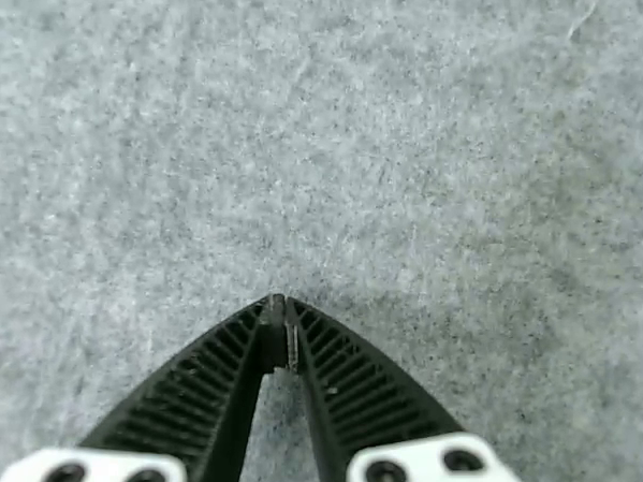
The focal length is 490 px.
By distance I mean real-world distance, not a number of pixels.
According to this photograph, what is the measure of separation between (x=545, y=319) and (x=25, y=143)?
0.524 ft

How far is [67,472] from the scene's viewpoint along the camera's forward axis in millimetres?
72

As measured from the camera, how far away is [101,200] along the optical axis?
143 mm

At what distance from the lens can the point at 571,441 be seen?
129mm

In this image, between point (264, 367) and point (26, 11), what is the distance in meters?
0.140

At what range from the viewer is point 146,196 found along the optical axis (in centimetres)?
14.3

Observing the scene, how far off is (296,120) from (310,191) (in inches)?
0.89

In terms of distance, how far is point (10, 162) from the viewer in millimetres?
145

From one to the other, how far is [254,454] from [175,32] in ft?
0.421

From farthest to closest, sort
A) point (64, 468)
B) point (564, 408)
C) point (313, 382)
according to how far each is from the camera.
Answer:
point (564, 408)
point (313, 382)
point (64, 468)

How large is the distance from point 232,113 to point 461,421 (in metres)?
0.108

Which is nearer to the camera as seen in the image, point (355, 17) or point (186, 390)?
point (186, 390)

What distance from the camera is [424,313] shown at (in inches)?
5.33

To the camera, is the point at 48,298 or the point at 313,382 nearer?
the point at 313,382

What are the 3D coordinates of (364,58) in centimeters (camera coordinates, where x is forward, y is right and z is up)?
(15.0, 1.3, 5.6)

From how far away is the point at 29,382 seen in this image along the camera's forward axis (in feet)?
0.439

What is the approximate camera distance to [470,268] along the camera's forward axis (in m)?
0.137

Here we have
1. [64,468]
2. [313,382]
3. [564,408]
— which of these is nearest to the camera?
[64,468]

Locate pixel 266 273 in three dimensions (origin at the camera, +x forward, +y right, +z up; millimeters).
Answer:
(138, -16, -9)

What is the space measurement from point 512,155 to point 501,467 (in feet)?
0.311

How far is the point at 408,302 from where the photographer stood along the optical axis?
13.6 centimetres

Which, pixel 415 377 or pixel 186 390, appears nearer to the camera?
pixel 186 390

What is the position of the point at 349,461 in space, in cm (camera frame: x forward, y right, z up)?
(7.6, 0.4, -3.4)
